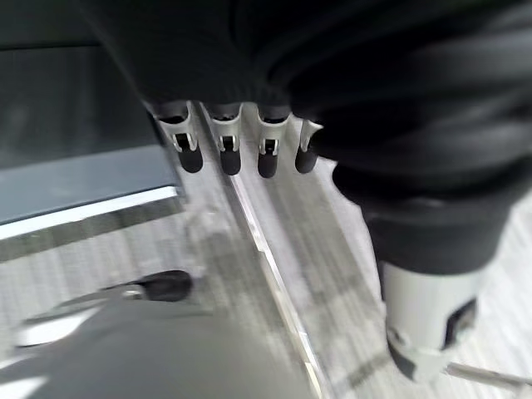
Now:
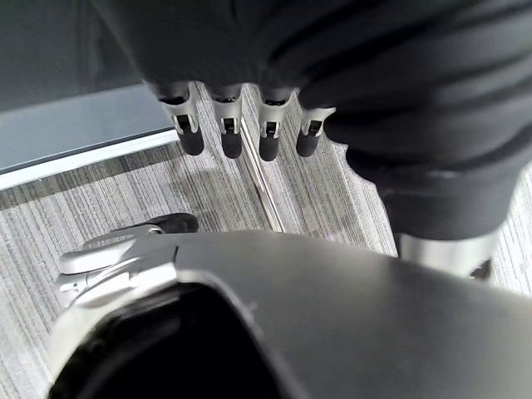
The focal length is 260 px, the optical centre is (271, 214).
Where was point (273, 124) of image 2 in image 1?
moved
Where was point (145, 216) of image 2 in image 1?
[136, 274]
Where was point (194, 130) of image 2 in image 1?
moved
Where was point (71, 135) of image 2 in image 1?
[68, 191]
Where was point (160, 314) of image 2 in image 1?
moved
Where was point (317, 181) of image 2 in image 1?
[319, 238]
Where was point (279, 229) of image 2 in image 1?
[279, 289]
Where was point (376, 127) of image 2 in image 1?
moved
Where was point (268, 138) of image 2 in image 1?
moved
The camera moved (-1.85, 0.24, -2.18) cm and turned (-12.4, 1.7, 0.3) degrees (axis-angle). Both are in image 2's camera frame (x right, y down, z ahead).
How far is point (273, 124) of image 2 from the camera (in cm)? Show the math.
In image 1: it moved, so can't triangulate
Depth ≈ 19.3 cm
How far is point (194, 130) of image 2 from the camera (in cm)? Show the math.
In image 1: it moved, so can't triangulate
Depth ≈ 17.3 cm
